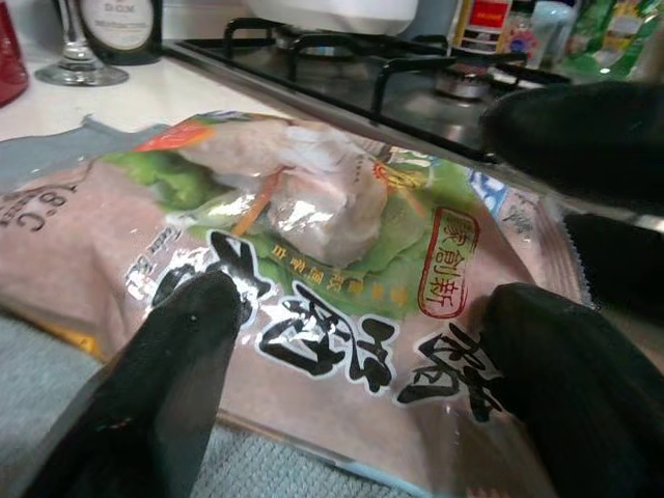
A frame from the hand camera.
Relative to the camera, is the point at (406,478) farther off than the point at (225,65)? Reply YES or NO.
NO.

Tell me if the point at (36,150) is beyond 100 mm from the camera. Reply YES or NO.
YES.

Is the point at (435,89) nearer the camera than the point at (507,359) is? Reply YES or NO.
NO.

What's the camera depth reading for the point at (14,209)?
106 mm from the camera.

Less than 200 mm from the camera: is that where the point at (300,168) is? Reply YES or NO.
YES.

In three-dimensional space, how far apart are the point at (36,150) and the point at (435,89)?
Around 305 mm.

